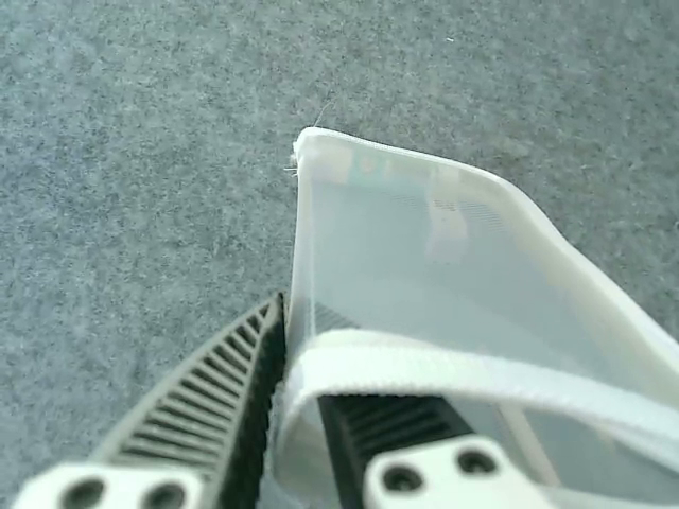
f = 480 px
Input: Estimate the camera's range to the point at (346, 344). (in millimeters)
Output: about 100 mm
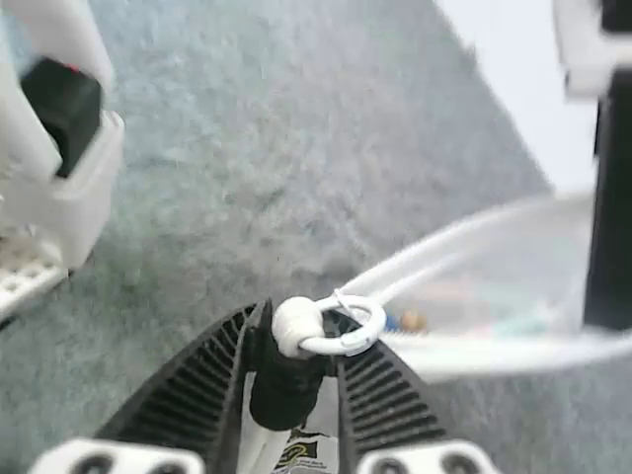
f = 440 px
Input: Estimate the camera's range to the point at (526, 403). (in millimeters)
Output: about 344 mm
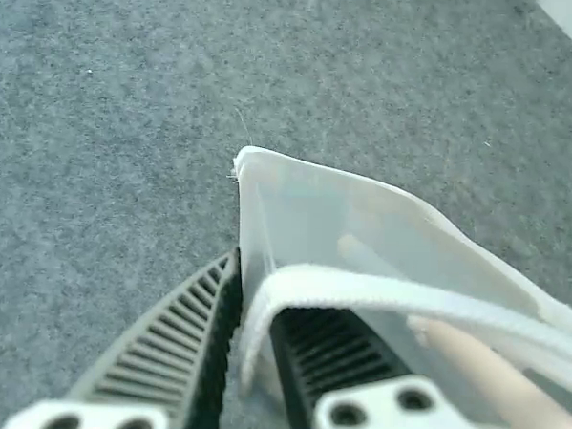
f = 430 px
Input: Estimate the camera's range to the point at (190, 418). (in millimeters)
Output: about 76 mm
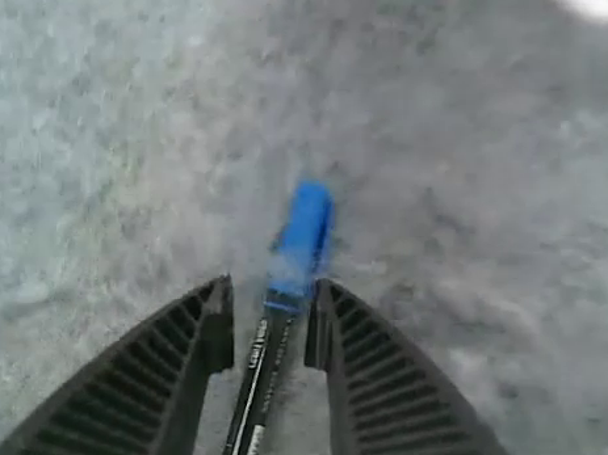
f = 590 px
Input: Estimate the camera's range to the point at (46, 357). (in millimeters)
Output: about 194 mm
